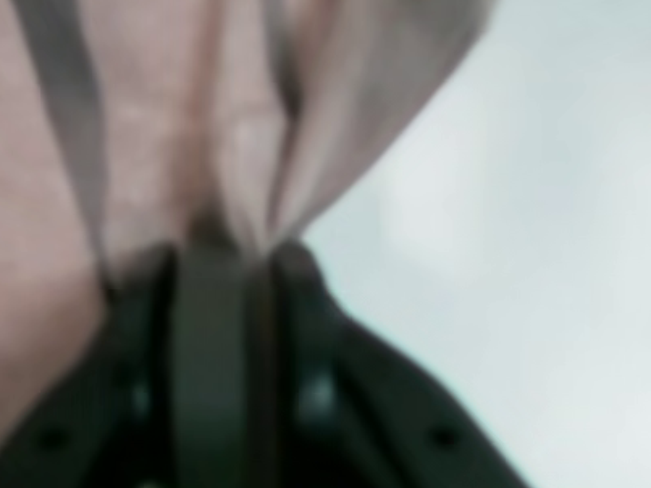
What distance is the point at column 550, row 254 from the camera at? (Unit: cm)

14 centimetres.

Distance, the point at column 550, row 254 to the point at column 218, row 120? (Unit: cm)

6 centimetres.

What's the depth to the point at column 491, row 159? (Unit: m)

0.15 metres.

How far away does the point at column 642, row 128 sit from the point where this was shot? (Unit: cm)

15 centimetres.

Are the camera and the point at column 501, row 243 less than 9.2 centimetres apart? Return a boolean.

False

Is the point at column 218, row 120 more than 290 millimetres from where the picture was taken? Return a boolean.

False

